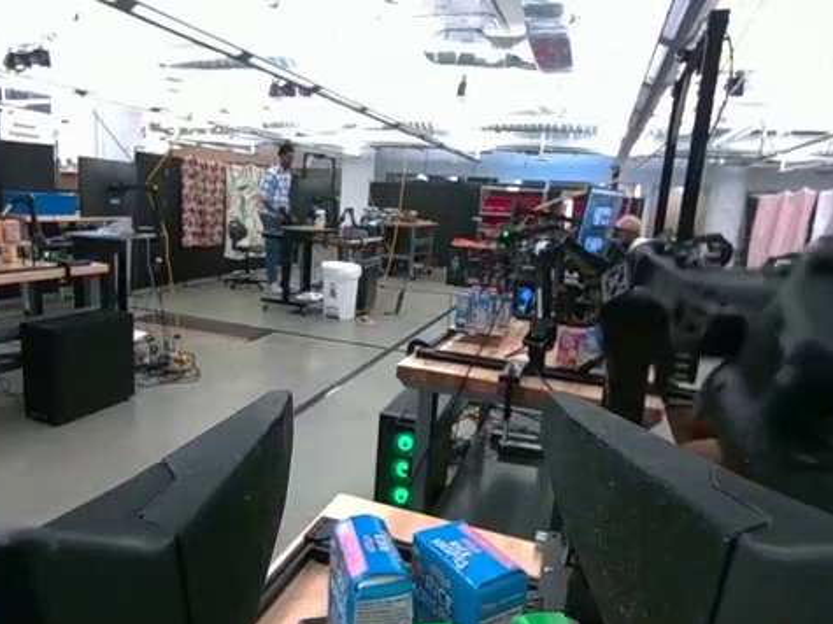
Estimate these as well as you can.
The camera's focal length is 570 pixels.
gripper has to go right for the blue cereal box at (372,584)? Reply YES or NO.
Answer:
NO
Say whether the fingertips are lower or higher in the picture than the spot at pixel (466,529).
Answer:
higher
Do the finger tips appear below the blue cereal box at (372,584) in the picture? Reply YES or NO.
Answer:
NO
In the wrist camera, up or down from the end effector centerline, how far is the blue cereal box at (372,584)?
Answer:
202 mm down
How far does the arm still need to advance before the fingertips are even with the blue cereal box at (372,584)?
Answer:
160 mm
